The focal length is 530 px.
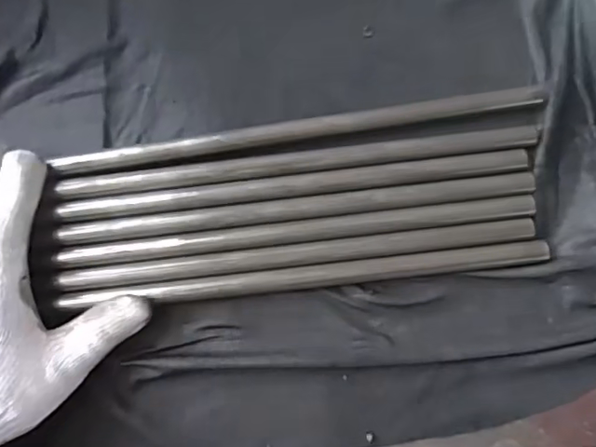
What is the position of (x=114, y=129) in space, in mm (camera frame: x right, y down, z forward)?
(-120, -61, 348)

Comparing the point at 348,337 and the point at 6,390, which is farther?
the point at 348,337

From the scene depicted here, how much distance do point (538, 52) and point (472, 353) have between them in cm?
19.6

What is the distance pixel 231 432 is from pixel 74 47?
26.7 centimetres

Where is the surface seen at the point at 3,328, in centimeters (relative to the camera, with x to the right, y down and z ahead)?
(-15.7, 5.6, 28.4)

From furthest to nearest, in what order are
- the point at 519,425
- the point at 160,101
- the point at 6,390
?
the point at 160,101, the point at 519,425, the point at 6,390

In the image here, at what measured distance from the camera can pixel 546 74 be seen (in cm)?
34.2

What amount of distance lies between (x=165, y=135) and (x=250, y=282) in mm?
114

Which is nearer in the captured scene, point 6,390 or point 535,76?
point 6,390

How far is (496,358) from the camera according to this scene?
1.039 feet

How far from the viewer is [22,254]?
0.302m

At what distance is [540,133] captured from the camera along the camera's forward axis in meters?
0.332

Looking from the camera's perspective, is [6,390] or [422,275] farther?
[422,275]

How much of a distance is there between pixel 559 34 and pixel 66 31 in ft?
1.055

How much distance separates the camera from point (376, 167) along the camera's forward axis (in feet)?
1.080

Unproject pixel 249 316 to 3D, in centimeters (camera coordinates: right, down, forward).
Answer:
(-3.0, 5.6, 32.5)

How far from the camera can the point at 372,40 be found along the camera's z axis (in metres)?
0.352

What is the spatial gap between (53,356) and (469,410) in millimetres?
242

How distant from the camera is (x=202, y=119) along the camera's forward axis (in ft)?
1.153

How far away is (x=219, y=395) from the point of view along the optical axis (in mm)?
322

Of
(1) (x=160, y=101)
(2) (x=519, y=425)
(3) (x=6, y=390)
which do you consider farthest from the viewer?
(1) (x=160, y=101)

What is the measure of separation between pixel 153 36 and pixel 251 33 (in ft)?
0.216

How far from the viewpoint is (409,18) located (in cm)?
35.2
